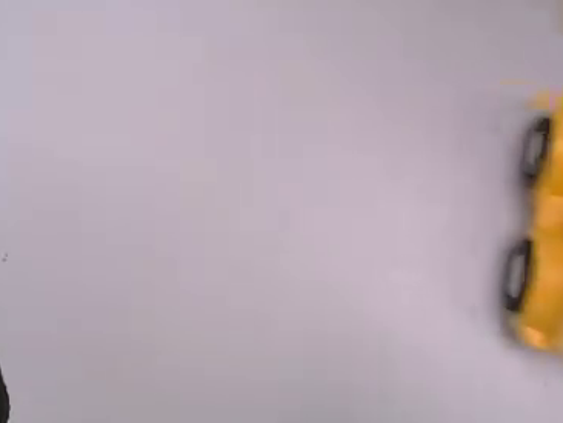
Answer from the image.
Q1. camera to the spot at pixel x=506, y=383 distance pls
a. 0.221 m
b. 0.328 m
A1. a.

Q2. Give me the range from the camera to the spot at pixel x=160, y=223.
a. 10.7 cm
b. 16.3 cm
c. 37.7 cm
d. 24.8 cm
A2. d.

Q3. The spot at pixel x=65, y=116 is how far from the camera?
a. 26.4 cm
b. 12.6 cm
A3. a.

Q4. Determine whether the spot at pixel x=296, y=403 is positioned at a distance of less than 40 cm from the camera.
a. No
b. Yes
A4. b.

